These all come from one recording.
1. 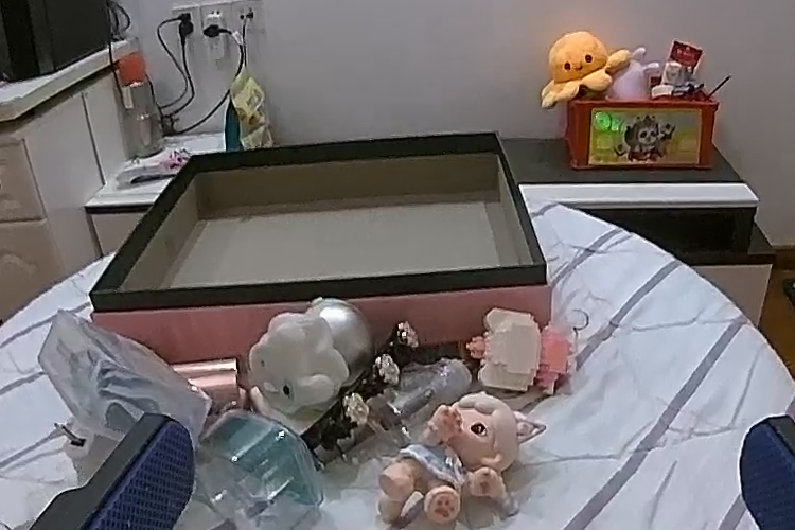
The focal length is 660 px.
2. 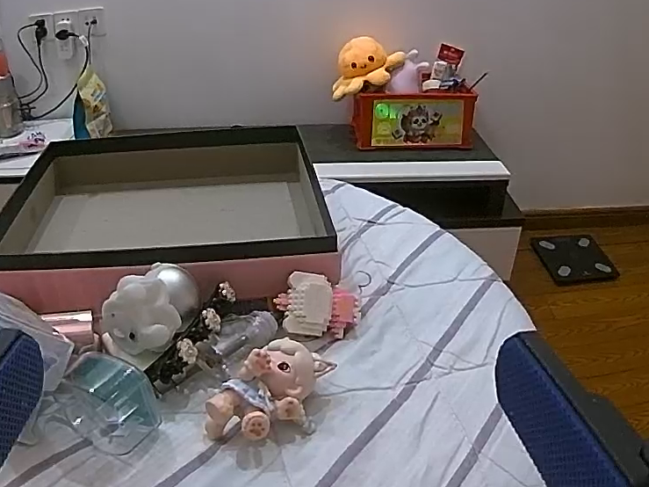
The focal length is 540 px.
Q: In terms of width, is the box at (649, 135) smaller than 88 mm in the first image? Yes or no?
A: no
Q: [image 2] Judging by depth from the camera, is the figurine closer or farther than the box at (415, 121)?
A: closer
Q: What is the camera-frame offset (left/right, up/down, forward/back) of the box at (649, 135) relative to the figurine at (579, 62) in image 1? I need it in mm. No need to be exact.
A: 158 mm right, 151 mm down, 24 mm forward
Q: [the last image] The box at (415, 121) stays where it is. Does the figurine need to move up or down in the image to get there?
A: up
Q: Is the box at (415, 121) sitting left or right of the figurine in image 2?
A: right
